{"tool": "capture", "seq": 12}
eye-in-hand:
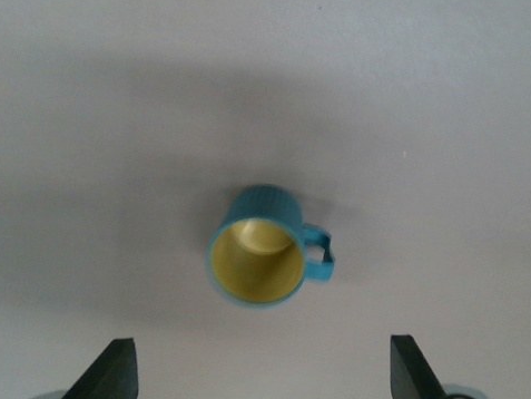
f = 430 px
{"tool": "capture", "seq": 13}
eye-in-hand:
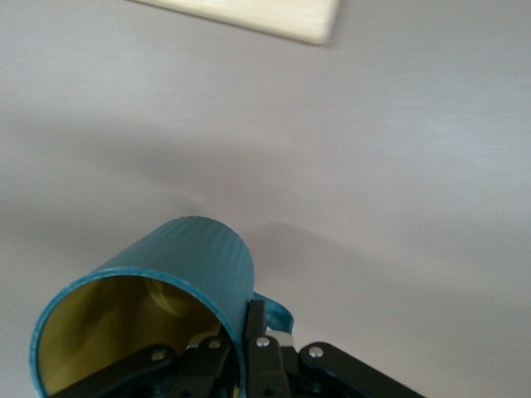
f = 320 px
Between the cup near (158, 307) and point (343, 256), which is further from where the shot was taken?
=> point (343, 256)
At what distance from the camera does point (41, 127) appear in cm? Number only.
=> 29.8
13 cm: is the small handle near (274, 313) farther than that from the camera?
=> Yes.
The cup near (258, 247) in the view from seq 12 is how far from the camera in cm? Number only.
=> 44.8
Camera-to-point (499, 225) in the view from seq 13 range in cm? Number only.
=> 26.1
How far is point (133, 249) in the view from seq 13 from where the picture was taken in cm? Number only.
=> 14.6
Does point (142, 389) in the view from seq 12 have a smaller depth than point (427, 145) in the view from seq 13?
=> No.
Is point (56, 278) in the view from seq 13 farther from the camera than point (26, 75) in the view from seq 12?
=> No.
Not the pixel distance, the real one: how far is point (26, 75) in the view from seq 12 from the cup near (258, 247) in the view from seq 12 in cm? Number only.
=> 28.1
